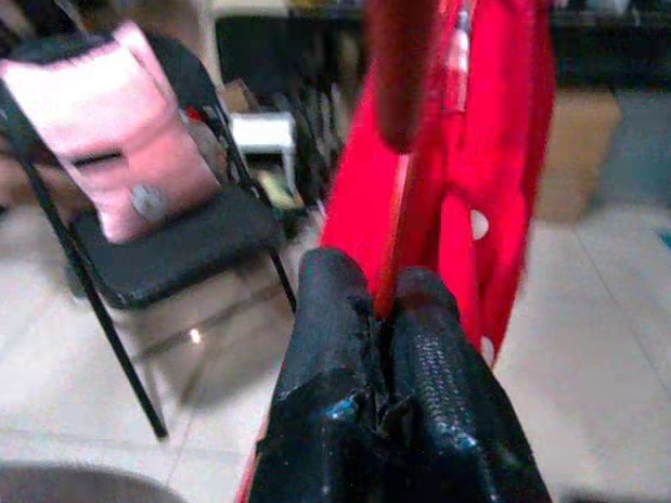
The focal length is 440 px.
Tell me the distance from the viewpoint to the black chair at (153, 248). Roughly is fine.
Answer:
35 in
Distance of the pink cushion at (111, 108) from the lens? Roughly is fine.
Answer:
33 in
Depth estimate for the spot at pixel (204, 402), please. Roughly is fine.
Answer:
40 in
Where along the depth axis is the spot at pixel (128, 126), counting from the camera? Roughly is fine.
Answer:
34 in
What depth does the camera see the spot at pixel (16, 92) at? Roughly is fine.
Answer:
30 in
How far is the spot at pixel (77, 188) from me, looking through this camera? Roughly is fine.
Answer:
37 in
